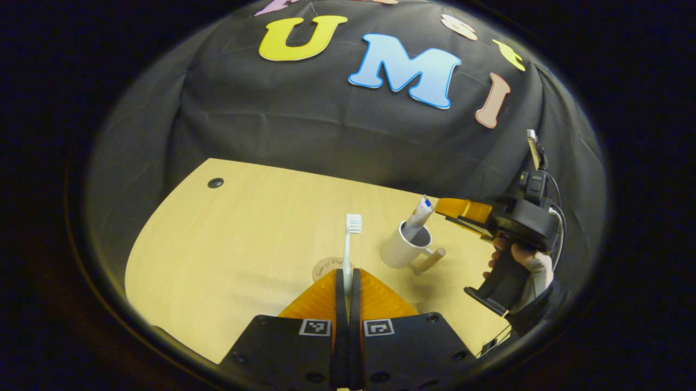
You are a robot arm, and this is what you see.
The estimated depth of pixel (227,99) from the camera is 49.5 centimetres.
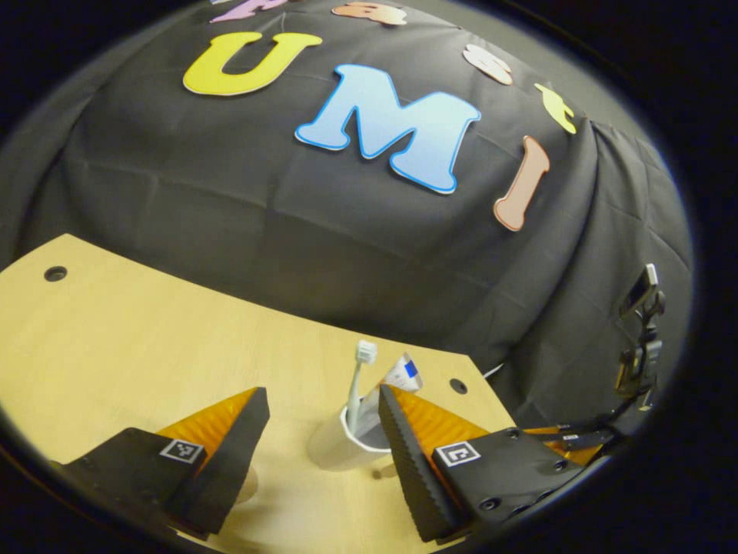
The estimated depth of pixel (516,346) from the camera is 78.4 centimetres.
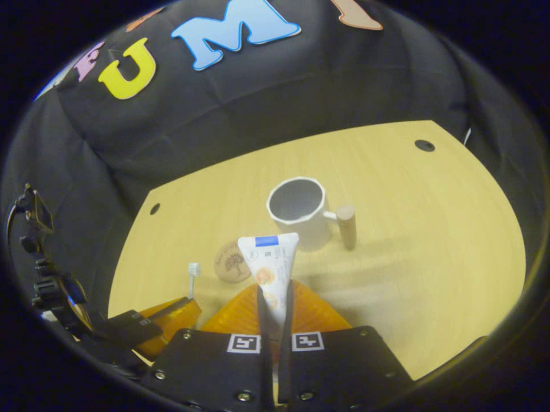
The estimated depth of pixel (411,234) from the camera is 23.2 centimetres.
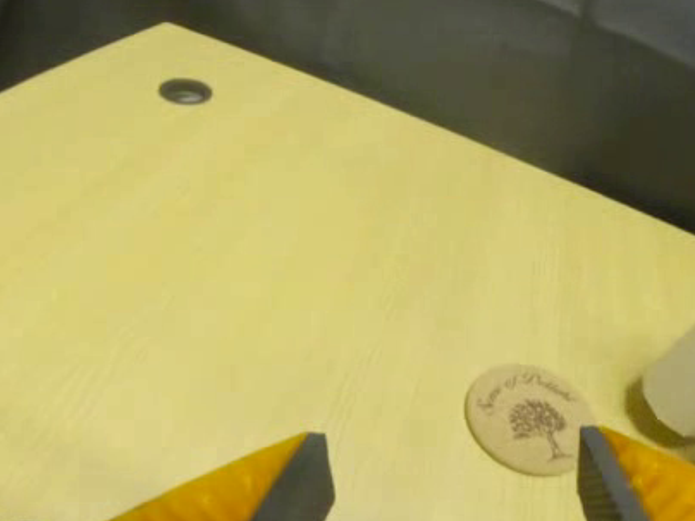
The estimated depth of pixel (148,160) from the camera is 42.9 centimetres.
